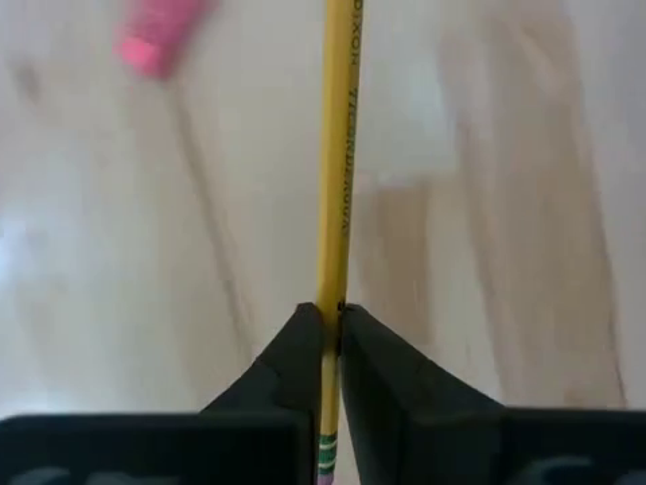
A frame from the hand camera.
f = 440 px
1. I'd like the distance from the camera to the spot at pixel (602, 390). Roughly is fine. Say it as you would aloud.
seventeen centimetres
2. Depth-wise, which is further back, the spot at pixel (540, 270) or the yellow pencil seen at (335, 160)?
the spot at pixel (540, 270)
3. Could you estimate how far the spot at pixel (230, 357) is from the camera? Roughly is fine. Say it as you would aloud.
nineteen centimetres
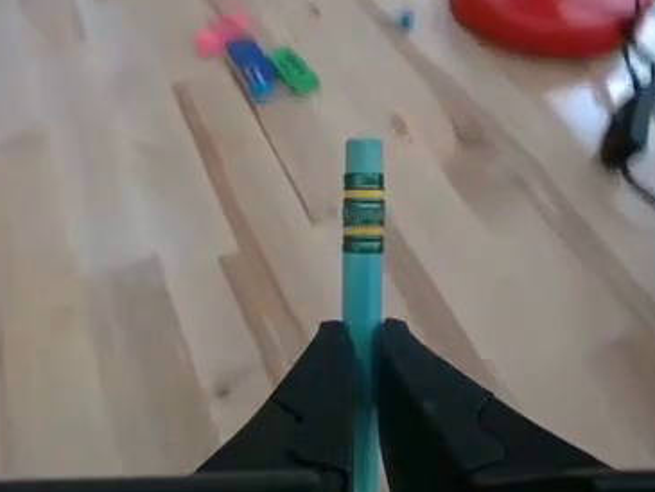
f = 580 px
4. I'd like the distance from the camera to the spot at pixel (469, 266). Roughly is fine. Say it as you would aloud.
thirty-two centimetres
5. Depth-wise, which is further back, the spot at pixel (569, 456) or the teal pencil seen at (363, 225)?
the teal pencil seen at (363, 225)
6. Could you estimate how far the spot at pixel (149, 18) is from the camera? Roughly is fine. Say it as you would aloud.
forty-six centimetres
